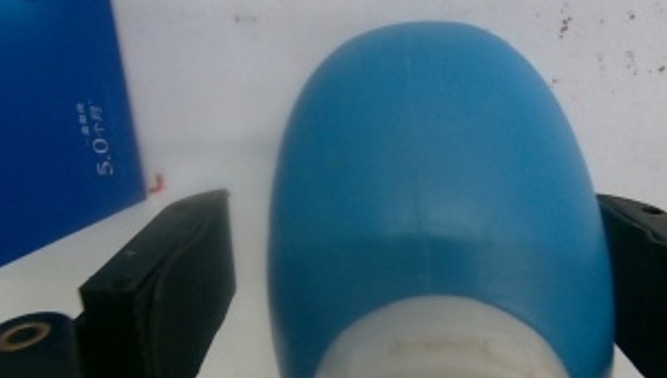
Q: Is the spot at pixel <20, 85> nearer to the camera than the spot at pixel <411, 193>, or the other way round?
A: spot at pixel <411, 193>
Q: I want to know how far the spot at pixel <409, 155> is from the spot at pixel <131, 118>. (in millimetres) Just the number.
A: 201
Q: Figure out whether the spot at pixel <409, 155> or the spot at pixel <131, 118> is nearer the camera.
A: spot at pixel <409, 155>
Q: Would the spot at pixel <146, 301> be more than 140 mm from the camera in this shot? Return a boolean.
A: false
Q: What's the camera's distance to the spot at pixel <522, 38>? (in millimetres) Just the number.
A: 205
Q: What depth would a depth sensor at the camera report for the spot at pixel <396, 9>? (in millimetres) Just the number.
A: 210
